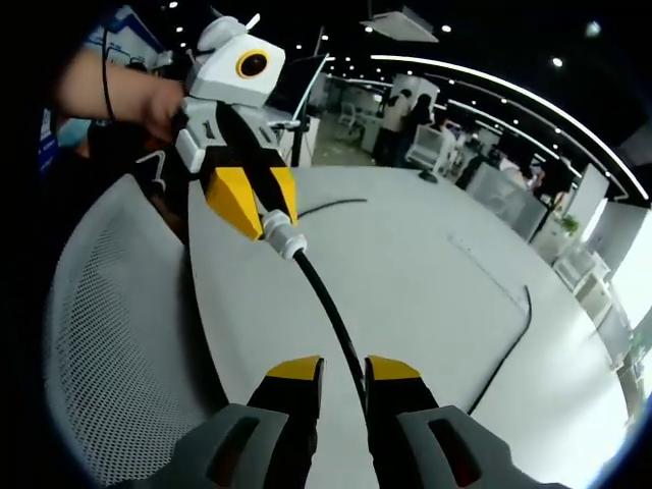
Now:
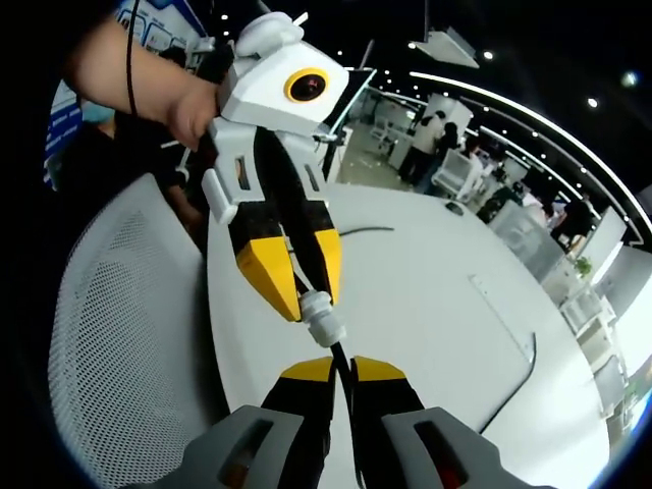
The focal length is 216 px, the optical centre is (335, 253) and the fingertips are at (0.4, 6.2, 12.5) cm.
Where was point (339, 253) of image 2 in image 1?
[294, 185]
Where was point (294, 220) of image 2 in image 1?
[252, 163]
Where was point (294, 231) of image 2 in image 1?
[253, 172]
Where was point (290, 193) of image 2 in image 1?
[247, 144]
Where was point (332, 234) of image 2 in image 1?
[286, 171]
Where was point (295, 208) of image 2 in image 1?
[252, 154]
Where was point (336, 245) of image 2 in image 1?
[291, 179]
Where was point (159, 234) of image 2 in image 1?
[143, 228]
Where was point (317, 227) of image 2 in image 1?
[271, 165]
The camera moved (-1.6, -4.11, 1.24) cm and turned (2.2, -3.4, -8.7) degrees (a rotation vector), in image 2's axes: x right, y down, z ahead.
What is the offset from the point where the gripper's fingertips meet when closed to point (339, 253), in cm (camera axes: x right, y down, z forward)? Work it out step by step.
In image 1: (294, 185)
Lens distortion: small
With the camera's turn undone = (294, 185) rotated by (-2.2, 3.4, 8.7) degrees = (317, 190)
Parallax in y = 190 − 253 = -63 px
Pixels from centre = 190 − 253 = -63 px
Depth = (focal length × move down − pixels from centre × move ahead) ÷ parallax = (216 × (-4.11) − (-63) × 1.24) ÷ (-63) = (-887.76 − (-78.12)) ÷ (-63) = -809.64 ÷ (-63) = 12.9 cm
Right of the camera = (x − centre x) × depth ÷ focal length = (339 − 335) × 12.9 ÷ 216 = 0.2 cm
Down from the camera = (y − centre y) × depth ÷ focal length = (253 − 253) × 12.9 ÷ 216 = 0.0 cm
Offset = (right, down, depth) − fingertips = (0.2, 0.0, 12.9) − (0.4, 6.2, 12.5) = (-0.2, -6.2, 0.4) cm
Between the fingers? no
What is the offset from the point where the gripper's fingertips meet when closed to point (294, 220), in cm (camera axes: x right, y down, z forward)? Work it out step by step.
In image 1: (252, 163)
Lens distortion: too large to triangulate
Estimated depth ≈ 13.5 cm
Right of the camera = (x − centre x) × depth ÷ focal length = (294 − 335) × 13.5 ÷ 216 = -2.6 cm
Down from the camera = (y − centre y) × depth ÷ focal length = (220 − 253) × 13.5 ÷ 216 = -2.1 cm
Offset = (right, down, depth) − fingertips = (-2.6, -2.1, 13.5) − (0.4, 6.2, 12.5) = (-3.0, -8.3, 1.0) cm
Between the fingers? no
